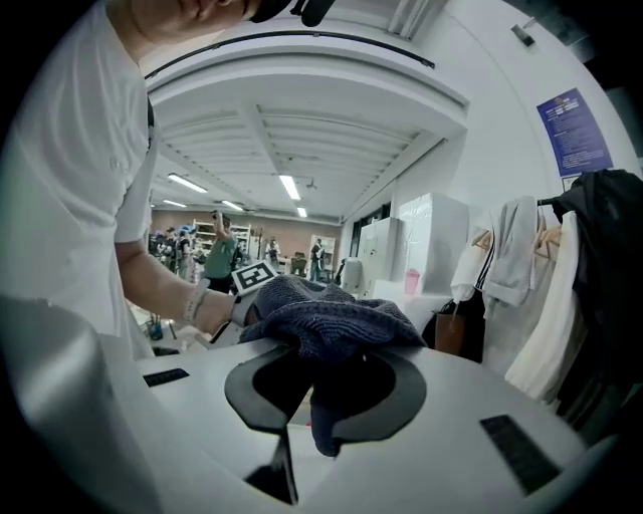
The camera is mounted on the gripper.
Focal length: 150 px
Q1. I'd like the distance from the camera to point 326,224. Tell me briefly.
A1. In camera coordinates, point 326,224 has a depth of 4.23 meters.

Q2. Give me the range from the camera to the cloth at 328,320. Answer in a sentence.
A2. Seen from the camera, the cloth at 328,320 lies at a depth of 0.08 meters.

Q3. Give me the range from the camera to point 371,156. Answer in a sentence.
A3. The estimated depth of point 371,156 from the camera is 1.93 meters.

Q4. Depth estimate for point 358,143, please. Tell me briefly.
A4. The camera depth at point 358,143 is 1.69 meters.

